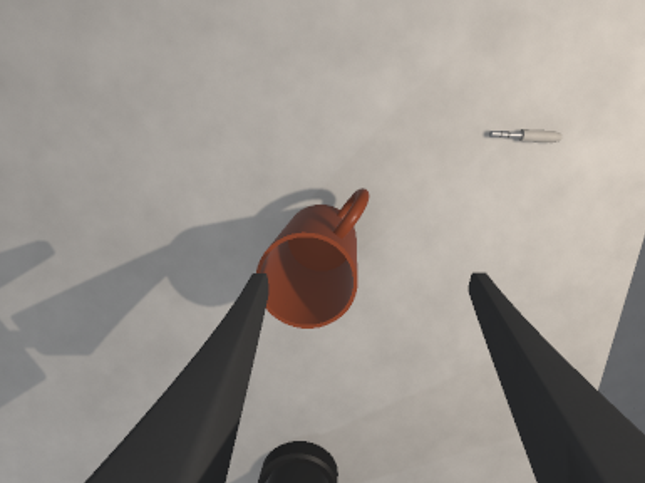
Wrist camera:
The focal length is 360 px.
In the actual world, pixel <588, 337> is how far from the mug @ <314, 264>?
about 31.0 centimetres
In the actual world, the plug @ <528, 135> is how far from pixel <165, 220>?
about 36.0 centimetres
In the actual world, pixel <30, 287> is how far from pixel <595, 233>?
about 58.2 centimetres
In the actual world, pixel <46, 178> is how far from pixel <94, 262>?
about 9.1 centimetres
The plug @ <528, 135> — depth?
about 30.6 centimetres
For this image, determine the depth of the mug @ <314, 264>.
about 36.6 centimetres
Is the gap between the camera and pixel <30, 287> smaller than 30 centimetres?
no
